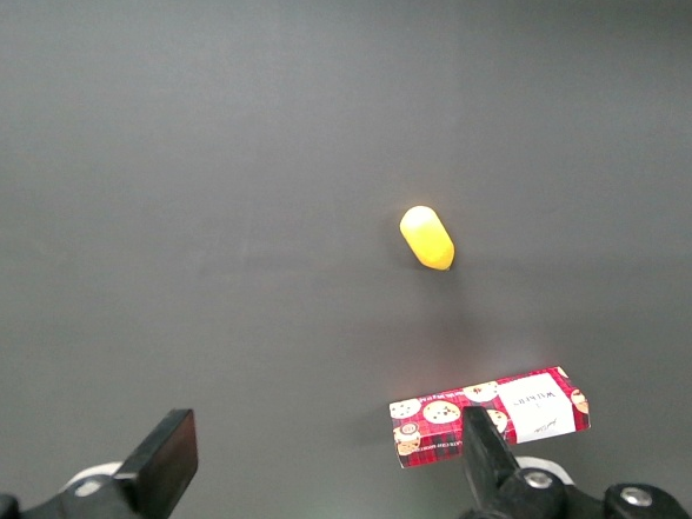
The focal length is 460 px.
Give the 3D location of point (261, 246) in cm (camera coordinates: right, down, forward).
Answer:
(-10.7, -1.6, 58.7)

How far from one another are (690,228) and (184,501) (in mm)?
816

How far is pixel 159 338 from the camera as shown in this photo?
61.5 cm

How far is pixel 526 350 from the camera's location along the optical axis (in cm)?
60.4

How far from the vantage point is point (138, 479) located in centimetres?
10.6

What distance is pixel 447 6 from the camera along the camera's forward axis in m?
0.518

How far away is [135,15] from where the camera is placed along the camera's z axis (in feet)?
1.744

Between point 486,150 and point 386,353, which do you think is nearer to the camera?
point 486,150

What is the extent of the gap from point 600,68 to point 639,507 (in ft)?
1.896

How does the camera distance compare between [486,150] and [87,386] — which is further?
[87,386]

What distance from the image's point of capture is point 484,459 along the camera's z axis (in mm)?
114

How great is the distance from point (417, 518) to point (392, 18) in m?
0.673

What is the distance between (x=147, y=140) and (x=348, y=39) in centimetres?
27.1

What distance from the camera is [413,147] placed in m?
0.554

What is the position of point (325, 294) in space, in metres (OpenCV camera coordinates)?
(-0.027, 0.046, 0.598)

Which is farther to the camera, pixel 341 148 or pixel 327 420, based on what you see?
pixel 327 420

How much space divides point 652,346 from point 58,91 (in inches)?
32.41

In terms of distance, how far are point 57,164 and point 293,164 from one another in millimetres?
293

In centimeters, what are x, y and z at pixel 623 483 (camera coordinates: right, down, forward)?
(42.3, 34.1, 67.8)

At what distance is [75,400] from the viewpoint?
2.084ft

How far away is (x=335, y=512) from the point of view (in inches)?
26.16
